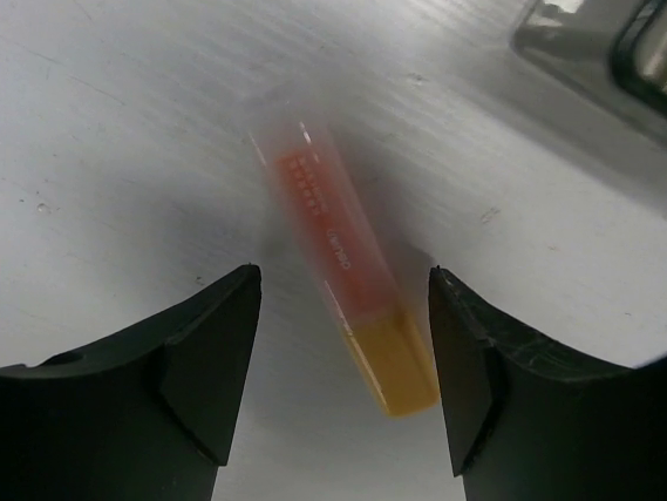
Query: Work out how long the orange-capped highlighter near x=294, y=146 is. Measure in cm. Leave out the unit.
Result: 11.4
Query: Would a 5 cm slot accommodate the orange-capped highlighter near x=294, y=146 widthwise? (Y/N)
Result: Y
